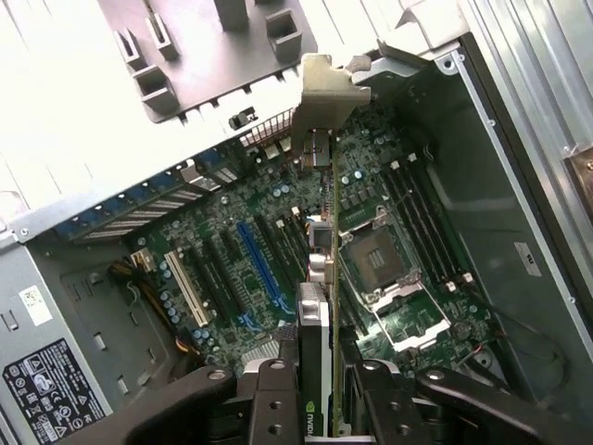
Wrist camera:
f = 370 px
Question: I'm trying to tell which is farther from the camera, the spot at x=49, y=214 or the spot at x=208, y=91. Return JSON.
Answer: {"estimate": "spot at x=208, y=91"}

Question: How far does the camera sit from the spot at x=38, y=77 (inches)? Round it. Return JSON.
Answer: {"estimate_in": 16}

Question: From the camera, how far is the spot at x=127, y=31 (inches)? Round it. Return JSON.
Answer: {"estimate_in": 15}

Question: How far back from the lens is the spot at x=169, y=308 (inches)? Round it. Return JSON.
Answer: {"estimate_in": 15}

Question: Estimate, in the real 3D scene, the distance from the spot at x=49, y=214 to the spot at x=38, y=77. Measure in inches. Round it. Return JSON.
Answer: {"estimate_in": 10}

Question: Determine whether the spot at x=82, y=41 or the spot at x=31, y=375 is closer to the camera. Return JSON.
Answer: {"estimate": "spot at x=31, y=375"}

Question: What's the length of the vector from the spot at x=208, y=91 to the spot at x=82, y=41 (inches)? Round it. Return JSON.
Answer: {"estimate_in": 6}

